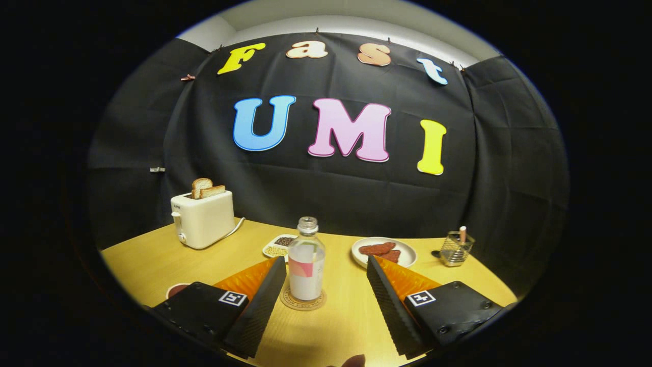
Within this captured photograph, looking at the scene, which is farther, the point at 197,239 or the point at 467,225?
the point at 467,225

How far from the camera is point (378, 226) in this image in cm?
71.3

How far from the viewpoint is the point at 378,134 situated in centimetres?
64.8

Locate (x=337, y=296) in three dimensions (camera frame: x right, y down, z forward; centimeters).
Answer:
(1.3, 22.2, 24.6)

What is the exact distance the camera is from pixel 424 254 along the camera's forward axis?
43.7 cm

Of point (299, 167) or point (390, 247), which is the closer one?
point (390, 247)

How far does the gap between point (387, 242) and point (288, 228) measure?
34.2cm

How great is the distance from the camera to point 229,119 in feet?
2.172

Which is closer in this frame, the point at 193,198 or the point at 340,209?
the point at 193,198

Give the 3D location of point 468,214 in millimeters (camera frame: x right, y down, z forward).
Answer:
(742, 153, 665)

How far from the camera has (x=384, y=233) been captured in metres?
0.718

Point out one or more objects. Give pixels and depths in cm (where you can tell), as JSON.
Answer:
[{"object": "wooden table", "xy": [346, 316]}, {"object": "cup", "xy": [175, 289]}, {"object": "wire holder", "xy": [456, 248]}, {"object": "round coaster", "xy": [302, 305], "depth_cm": 21.3}, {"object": "clear bottle", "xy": [306, 259]}, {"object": "white toaster", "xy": [202, 219], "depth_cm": 36.8}]

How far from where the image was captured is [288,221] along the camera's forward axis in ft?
2.392

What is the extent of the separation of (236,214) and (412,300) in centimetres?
86.1

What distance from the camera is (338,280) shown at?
0.296 metres

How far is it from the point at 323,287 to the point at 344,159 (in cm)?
54.1

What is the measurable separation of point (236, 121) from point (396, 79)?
82.6 centimetres

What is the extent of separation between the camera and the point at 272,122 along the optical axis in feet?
2.158
